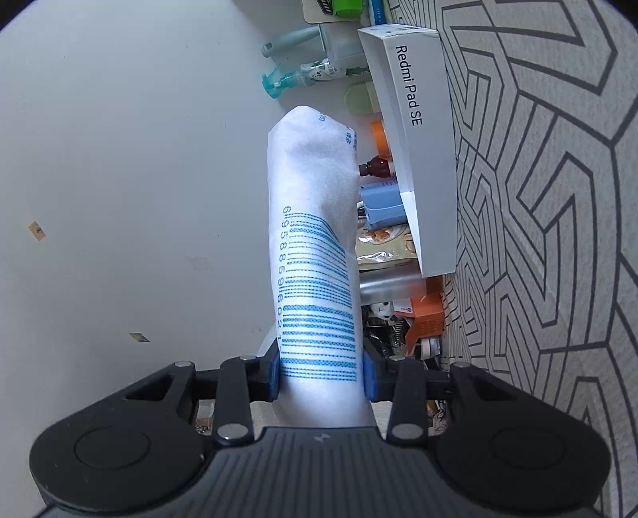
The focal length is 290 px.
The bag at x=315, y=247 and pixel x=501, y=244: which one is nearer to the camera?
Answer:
the bag at x=315, y=247
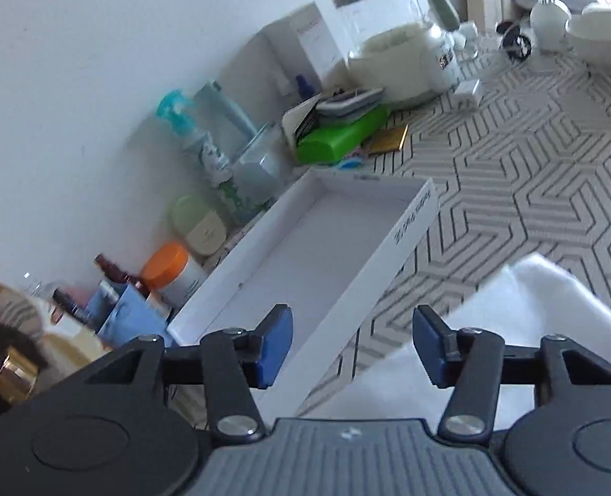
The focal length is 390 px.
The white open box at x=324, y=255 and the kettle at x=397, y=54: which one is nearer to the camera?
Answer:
the white open box
